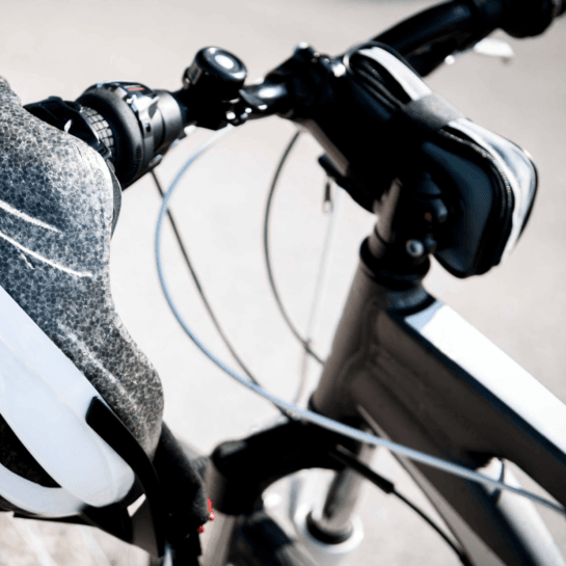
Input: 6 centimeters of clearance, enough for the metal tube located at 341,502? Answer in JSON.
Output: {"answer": true}
